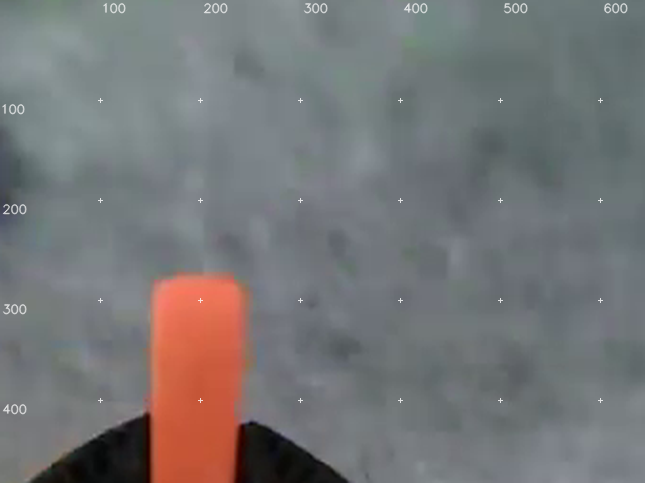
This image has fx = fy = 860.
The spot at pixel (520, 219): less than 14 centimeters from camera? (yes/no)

No.

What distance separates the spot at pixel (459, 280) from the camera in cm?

18.8 centimeters.

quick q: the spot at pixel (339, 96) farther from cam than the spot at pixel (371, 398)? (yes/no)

No.

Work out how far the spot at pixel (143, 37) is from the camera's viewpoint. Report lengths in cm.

16.4 centimeters.

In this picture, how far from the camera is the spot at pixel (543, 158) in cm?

17.8 centimeters.

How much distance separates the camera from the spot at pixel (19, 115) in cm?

16.7 centimeters.

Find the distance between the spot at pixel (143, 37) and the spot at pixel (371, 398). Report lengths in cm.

9.4 centimeters.

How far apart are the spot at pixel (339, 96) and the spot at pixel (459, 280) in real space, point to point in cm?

4.8 centimeters.

